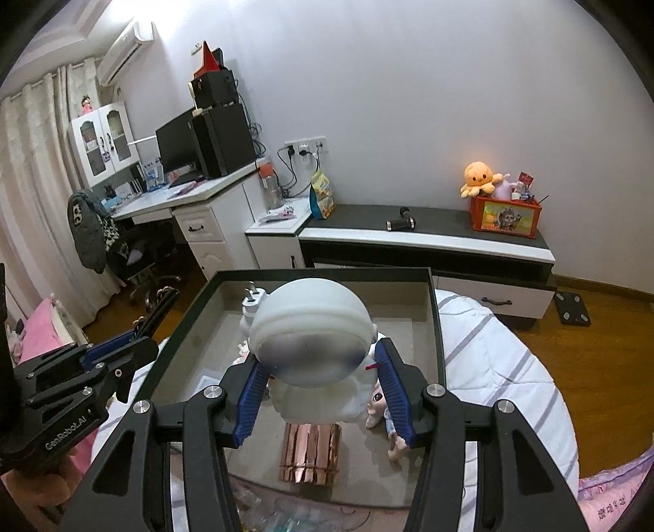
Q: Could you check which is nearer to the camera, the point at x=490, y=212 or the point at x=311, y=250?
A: the point at x=490, y=212
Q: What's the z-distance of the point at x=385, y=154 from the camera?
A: 110.6 cm
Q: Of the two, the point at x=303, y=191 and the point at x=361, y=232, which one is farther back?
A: the point at x=303, y=191
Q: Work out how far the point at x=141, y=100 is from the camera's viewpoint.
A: 128.1 cm
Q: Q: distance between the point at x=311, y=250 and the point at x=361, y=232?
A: 25.1 cm
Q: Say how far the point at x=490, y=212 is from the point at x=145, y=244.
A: 209.7 cm
